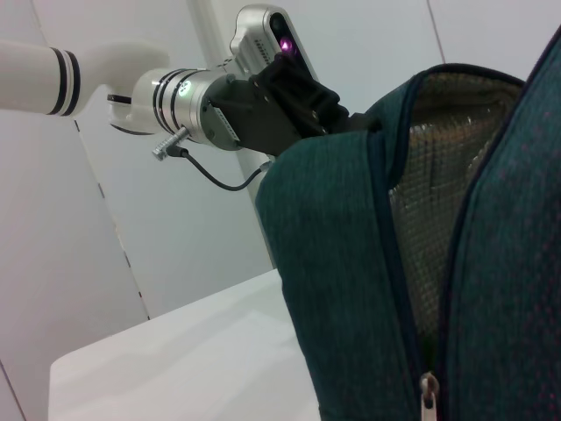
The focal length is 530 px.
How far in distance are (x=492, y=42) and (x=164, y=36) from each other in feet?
3.017

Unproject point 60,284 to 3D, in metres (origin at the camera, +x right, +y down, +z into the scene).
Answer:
(-0.579, 0.184, 1.370)

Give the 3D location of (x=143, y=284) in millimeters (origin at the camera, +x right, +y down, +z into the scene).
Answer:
(-378, 190, 1406)

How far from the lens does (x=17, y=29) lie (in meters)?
1.270

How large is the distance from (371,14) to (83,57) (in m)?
0.446

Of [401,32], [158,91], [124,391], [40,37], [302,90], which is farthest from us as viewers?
[40,37]

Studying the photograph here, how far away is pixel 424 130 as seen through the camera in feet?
0.917

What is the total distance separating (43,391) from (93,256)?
36.9 cm

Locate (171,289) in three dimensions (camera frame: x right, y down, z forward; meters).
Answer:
(-0.306, 0.206, 1.416)

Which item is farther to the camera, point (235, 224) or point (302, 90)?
point (235, 224)

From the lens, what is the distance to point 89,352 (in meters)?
0.703

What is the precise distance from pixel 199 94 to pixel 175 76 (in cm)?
4.9

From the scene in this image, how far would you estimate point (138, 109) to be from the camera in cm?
45.9

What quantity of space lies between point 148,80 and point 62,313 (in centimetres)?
109.9

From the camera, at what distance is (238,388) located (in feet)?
1.552

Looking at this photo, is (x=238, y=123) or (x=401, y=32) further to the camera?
(x=401, y=32)

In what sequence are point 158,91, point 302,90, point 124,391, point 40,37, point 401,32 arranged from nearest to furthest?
point 302,90
point 158,91
point 124,391
point 401,32
point 40,37

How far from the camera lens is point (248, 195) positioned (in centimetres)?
141.9

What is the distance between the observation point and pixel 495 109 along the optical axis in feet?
0.934

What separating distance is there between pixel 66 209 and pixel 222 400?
1.041 meters

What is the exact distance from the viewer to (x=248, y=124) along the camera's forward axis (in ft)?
1.194

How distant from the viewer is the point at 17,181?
4.343ft

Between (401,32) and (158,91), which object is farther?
(401,32)
